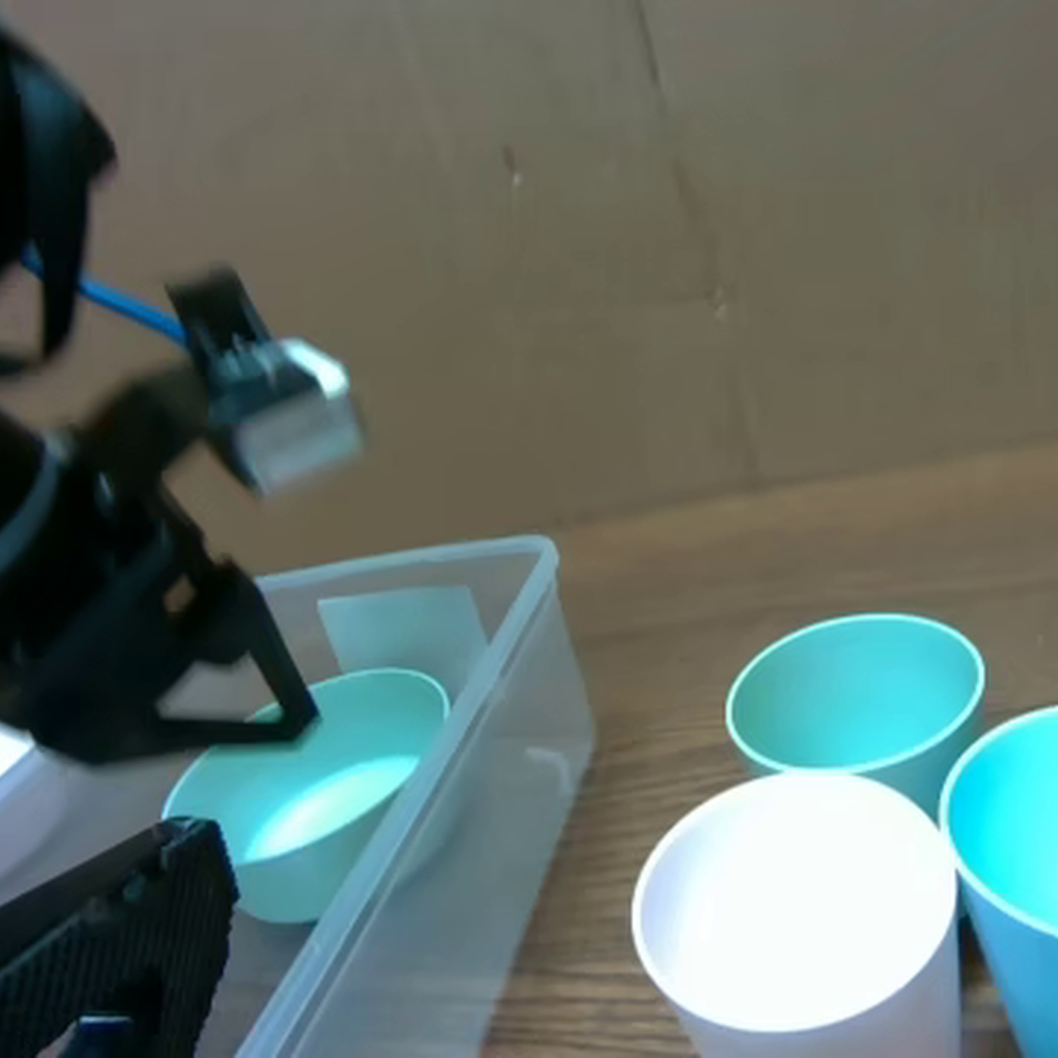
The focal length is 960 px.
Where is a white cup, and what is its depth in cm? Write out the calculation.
Location: (800, 886)
Opposite edges: (633, 915), (953, 915)
Size in pixels = 953 - 633 = 320 px
Real size ≈ 7.4 cm
Distance = focal length × real size / size in pixels = 960 × 7.4 / 320 = 22.2 cm
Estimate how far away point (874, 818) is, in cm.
23.7
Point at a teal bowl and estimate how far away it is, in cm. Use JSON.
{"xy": [298, 797], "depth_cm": 43.6}
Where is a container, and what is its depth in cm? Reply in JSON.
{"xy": [374, 983], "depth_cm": 24.9}
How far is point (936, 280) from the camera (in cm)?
56.3
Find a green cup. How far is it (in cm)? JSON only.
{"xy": [859, 692], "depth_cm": 32.6}
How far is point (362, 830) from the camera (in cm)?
35.2
